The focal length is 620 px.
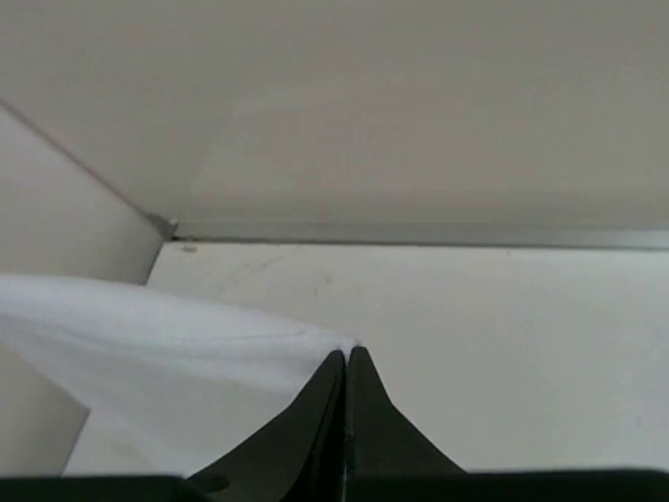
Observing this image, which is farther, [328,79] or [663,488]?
[328,79]

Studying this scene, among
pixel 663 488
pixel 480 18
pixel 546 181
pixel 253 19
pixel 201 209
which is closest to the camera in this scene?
pixel 663 488

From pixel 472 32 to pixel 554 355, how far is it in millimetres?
289

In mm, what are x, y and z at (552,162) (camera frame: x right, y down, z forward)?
(196, -79, 552)

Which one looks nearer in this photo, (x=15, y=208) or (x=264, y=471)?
(x=264, y=471)

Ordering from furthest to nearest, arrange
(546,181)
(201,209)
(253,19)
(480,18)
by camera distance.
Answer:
(201,209), (546,181), (253,19), (480,18)

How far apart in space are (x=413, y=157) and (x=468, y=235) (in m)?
0.110

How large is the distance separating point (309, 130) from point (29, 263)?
45.0 cm

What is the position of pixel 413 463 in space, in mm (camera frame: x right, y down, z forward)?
(10, 28, 80)

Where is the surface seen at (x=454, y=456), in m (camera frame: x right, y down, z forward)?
(0.109, 0.186, 0.548)

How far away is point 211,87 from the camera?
2.026 feet

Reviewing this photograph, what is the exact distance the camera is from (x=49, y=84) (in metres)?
0.718

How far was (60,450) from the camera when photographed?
820 millimetres

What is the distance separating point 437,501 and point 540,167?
570 mm

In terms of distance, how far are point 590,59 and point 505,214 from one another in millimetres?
231

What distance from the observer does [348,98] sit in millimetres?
566

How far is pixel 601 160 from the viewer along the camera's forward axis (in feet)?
1.734

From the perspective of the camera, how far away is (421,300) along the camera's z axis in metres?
0.648

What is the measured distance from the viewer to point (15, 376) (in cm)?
82.2

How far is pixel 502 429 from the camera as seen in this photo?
0.539 metres

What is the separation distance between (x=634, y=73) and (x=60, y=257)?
74.7cm

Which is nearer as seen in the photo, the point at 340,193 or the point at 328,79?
the point at 328,79

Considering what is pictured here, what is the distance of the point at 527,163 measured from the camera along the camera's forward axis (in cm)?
56.5
